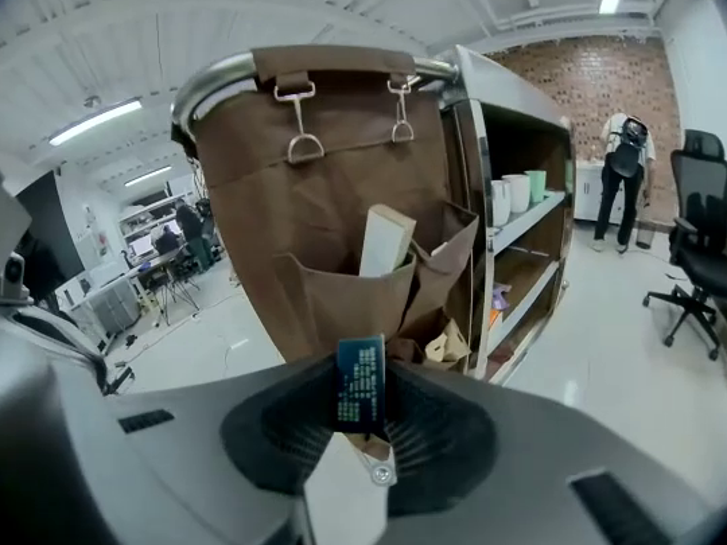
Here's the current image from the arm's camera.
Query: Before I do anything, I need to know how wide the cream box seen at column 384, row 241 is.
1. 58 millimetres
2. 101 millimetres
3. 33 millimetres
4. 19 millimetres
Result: 3
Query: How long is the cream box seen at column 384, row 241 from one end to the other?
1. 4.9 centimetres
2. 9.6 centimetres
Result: 1
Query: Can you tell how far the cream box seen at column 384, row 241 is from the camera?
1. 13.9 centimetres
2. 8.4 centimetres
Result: 1
